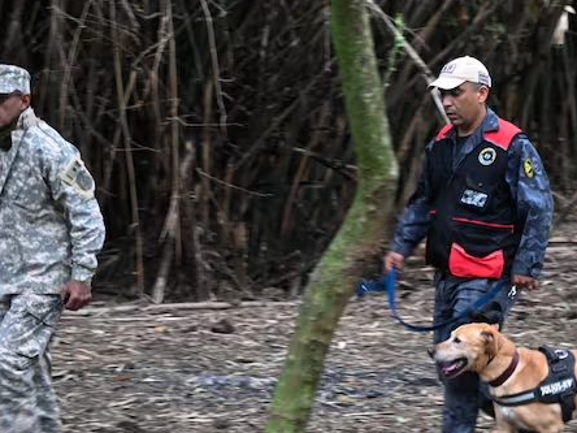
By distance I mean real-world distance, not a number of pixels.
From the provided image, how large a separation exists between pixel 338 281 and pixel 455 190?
6.12 ft

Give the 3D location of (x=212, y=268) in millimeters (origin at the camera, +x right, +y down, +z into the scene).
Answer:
(-467, 319, 15928)

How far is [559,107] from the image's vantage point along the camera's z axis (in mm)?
20620

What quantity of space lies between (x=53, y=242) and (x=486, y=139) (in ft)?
5.22

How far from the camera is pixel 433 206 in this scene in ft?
31.8

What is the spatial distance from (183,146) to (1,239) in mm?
5902

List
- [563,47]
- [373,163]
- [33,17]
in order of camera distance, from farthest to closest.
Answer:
1. [563,47]
2. [33,17]
3. [373,163]

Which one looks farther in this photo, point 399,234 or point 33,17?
point 33,17

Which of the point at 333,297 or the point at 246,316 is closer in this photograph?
the point at 333,297

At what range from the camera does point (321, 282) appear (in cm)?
761

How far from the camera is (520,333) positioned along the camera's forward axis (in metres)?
14.7

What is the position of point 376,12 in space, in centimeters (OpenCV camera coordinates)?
(46, -108, 1372)

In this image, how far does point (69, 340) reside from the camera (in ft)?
45.4

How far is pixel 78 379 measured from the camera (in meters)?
12.6

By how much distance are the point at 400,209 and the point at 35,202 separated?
8205 millimetres

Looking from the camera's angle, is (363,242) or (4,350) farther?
(4,350)

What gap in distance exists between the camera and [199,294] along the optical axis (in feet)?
51.6

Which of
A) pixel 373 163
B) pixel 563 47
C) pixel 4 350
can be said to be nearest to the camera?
pixel 373 163

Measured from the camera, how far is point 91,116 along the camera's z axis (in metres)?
14.9

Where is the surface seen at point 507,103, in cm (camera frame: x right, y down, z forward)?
(163, -84, 1927)

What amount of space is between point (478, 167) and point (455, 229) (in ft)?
0.80

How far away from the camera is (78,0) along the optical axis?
14.7 m

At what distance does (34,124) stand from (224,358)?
433cm
